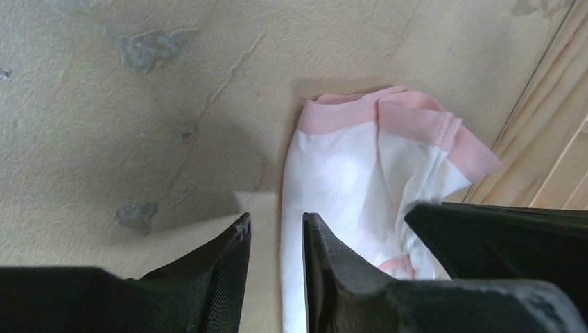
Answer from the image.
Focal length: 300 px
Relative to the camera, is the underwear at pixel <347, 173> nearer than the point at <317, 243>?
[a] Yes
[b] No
b
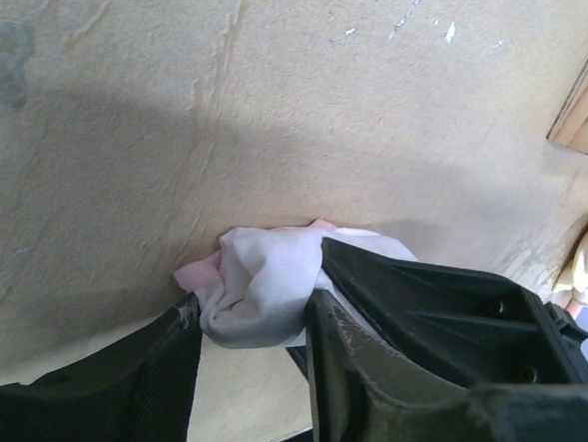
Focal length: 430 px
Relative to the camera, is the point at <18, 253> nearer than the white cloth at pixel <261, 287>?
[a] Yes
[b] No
a
